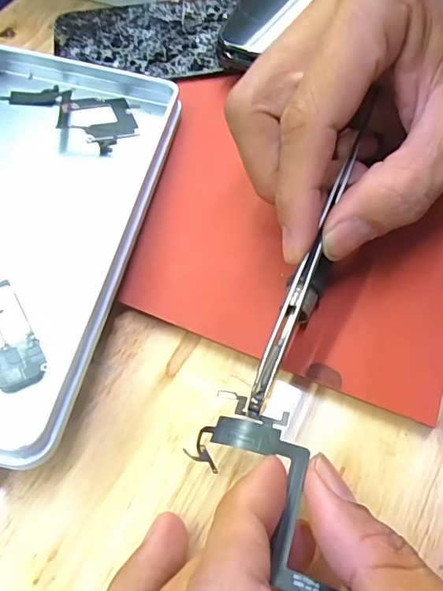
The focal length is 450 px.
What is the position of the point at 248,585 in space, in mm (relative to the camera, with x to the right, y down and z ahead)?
(5, 58, 90)

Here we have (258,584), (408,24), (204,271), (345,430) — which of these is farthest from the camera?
(204,271)

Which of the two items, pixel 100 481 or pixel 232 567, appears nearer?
pixel 232 567

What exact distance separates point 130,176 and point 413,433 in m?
0.156

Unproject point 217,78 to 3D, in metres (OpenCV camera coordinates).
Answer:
(-0.002, -0.116, 0.241)

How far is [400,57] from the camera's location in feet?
0.474

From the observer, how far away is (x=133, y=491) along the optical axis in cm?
15.0

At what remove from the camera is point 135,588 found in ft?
0.395

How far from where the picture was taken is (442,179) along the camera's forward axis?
145 millimetres

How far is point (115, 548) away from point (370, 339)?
0.114m

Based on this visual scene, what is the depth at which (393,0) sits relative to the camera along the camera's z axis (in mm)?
133

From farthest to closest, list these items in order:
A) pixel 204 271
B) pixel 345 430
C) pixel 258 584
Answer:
pixel 204 271, pixel 345 430, pixel 258 584

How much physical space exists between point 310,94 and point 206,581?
0.133 m

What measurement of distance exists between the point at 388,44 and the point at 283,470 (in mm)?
130

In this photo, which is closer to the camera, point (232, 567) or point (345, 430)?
point (232, 567)

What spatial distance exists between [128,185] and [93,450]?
0.370 ft

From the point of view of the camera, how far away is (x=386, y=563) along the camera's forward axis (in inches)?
4.21

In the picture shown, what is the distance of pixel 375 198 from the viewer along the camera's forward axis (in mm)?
147

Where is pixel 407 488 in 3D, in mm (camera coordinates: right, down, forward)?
(62, 64, 151)

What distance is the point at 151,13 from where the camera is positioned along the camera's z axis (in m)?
0.266

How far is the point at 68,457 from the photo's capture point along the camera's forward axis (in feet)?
0.510

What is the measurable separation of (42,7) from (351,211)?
0.259m

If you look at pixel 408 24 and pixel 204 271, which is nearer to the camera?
pixel 408 24
